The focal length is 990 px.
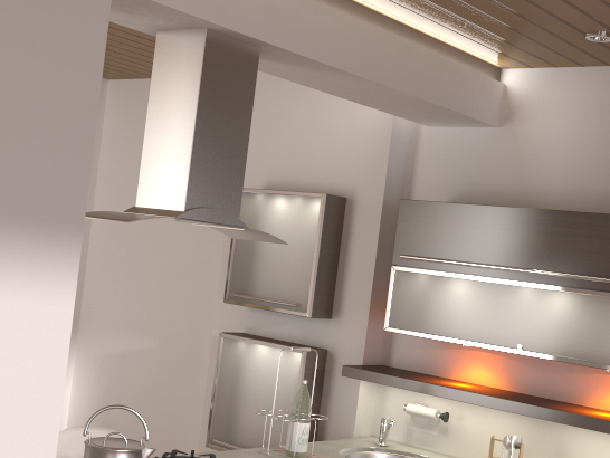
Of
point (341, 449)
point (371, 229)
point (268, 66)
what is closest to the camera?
point (268, 66)

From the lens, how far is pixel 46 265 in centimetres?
280

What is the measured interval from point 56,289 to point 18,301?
120 millimetres

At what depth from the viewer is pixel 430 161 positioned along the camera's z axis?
4732 millimetres

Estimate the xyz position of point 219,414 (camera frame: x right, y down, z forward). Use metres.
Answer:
(-0.44, 0.95, 5.07)

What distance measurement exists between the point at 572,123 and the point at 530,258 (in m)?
0.69

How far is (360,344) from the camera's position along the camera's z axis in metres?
4.71

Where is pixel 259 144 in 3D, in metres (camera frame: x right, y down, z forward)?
(-0.24, -0.44, 5.30)

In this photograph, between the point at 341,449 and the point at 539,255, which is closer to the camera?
the point at 539,255

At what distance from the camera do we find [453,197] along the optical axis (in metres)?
4.63

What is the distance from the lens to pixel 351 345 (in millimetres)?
4743

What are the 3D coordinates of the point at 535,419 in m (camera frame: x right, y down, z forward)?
(1.00, 0.83, 4.21)

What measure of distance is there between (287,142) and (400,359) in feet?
4.20

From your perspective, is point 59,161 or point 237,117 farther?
point 237,117

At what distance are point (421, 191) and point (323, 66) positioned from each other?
128cm

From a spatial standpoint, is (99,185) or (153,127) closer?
(153,127)

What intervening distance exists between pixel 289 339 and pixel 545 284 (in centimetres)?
154

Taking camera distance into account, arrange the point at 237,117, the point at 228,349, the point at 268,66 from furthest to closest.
the point at 228,349 → the point at 268,66 → the point at 237,117

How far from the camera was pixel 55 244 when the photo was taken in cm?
282

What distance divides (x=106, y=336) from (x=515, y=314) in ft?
10.1

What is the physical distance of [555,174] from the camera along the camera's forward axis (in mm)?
4278

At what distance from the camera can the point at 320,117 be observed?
5.03 meters

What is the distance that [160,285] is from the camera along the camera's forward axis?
19.5ft
